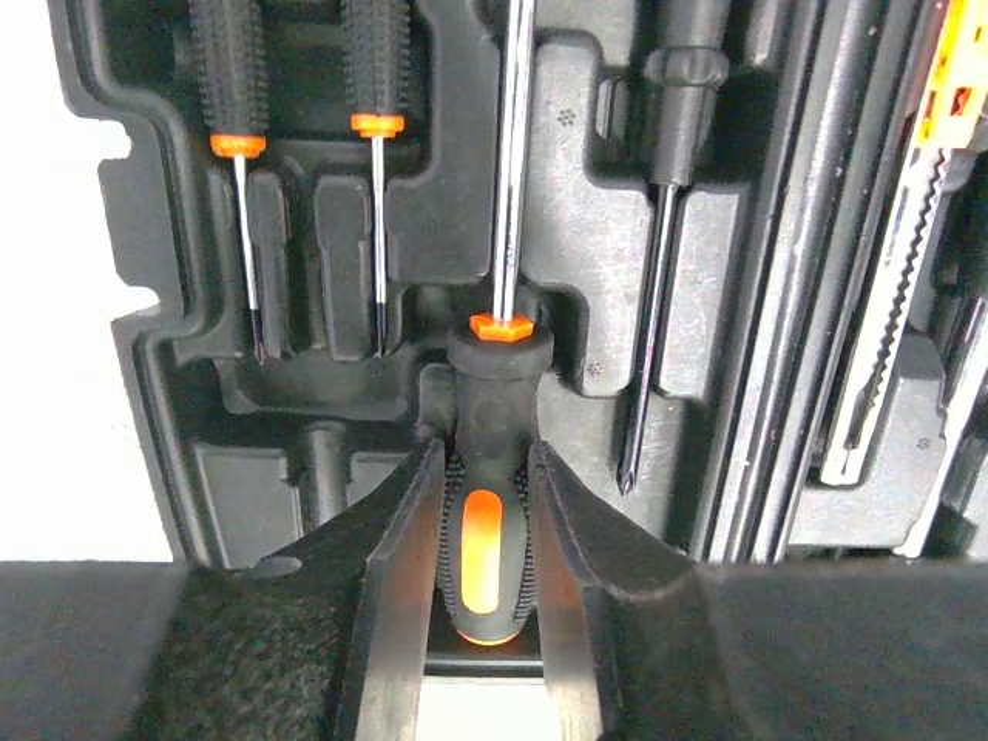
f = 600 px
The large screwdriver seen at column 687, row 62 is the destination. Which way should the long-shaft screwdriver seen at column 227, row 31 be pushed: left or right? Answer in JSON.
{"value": "right"}
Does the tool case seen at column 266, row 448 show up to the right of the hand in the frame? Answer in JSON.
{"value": false}
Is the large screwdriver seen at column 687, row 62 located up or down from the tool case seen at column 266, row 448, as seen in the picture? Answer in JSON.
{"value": "up"}
